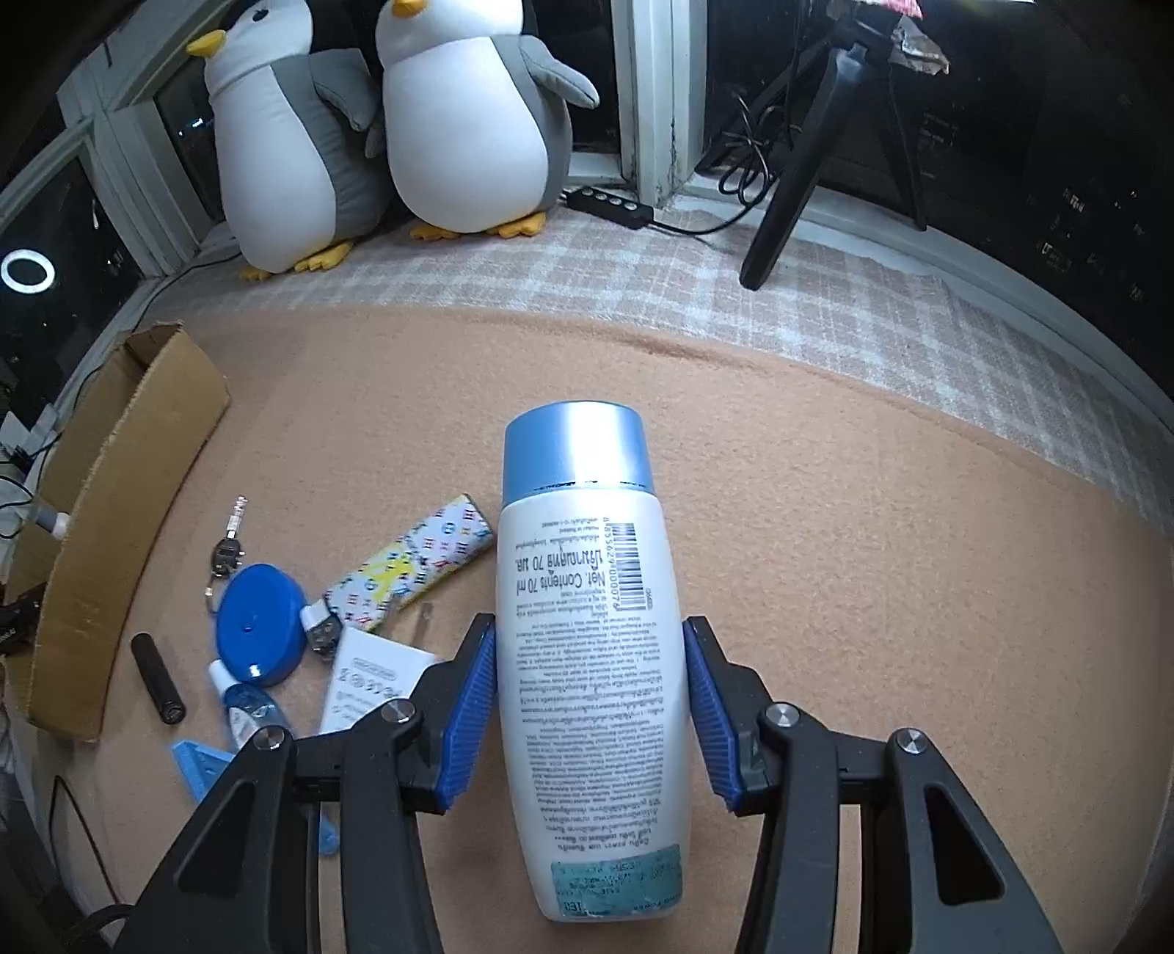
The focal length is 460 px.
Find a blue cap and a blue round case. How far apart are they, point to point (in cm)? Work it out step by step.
Blue cap: at (577, 448), depth ≈ 11.3 cm
Blue round case: at (259, 624), depth ≈ 13.9 cm
Offset in the image plane ≈ 13.9 cm
Depth offset = 13.9 - 11.3 = 2.6 cm
Straight-line distance = sqrt(offset in the image plane^2 + depth offset^2) = sqrt(13.9^2 + 2.6^2) = 14.1 cm
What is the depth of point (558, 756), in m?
0.09
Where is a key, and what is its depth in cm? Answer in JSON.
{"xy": [229, 551], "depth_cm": 16.7}
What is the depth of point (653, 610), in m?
0.10
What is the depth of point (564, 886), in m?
0.08
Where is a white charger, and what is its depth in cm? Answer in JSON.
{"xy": [370, 678], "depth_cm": 12.0}
